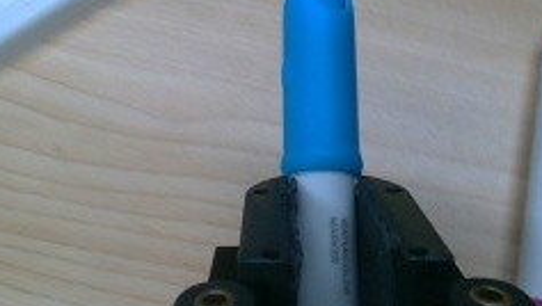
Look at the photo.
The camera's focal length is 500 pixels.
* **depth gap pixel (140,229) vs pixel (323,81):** 0.05 m
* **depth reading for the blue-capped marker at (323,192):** 0.10 m
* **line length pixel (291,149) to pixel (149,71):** 0.09 m
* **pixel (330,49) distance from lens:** 0.11 m
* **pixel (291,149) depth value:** 0.11 m
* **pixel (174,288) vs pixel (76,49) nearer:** Pixel (174,288)
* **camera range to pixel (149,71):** 0.18 m
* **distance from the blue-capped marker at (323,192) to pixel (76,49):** 0.13 m
